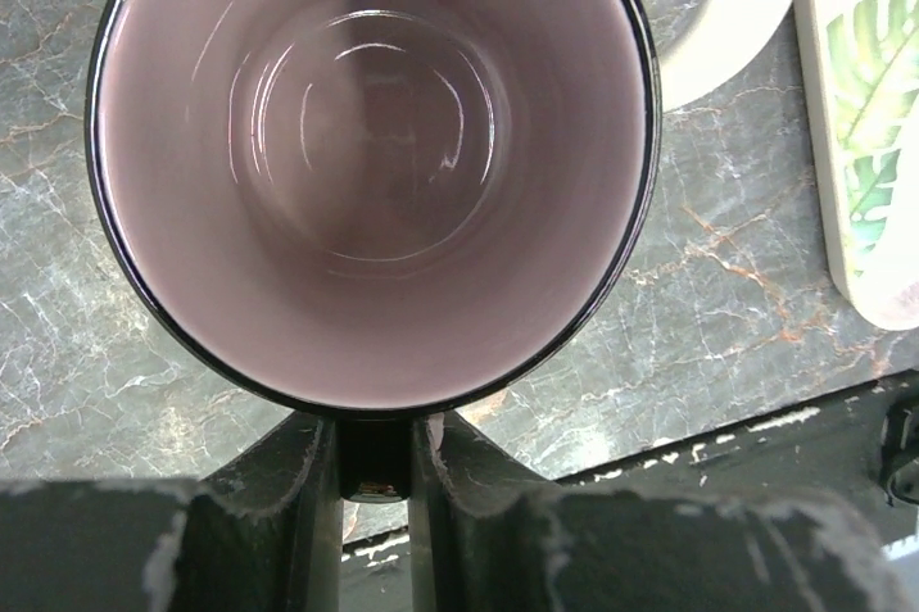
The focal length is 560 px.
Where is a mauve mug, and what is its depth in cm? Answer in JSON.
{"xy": [372, 159], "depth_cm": 13.7}
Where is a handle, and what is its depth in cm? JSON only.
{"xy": [732, 31], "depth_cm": 11.1}
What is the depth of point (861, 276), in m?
0.28
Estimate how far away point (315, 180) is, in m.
0.13
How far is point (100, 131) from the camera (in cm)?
8.1
